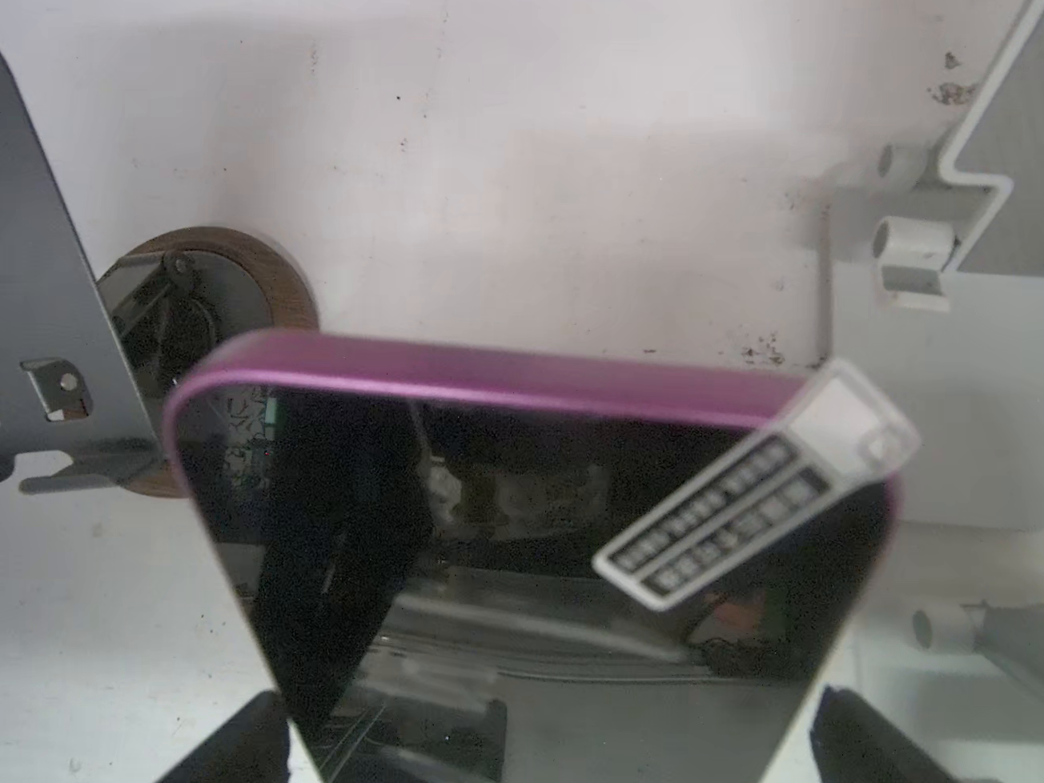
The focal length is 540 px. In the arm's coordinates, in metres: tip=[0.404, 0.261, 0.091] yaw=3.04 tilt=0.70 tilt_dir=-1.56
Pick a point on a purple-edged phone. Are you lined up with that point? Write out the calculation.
Purple-edged phone: at (541, 726)
Going straight down, the gripper lands at: (552, 717)
Offset right in the picture ≈ 0.000 m
Offset up in the picture ≈ 0.005 m
Picture right, in the arm's axes = (cos(yaw), sin(yaw)) = (cos(3.04), sin(3.04)) = (-0.995, 0.101)
Picture up, in the arm's axes = (-sin(yaw), cos(yaw)) = (-0.101, -0.995)
Move = offset right × picture right + offset up × picture up = 0.000 × (-0.995, 0.101) + 0.005 × (-0.101, -0.995) = (-0.001, -0.005) m
Goal = tip + move = (0.404, 0.261) + (-0.001, -0.005) = (0.403, 0.256) m
Distance to move = √((-0.001)² + (-0.005)²) = 0.005 m
Lined up (within 0.02 m)? 0.005 < 0.02, so yes
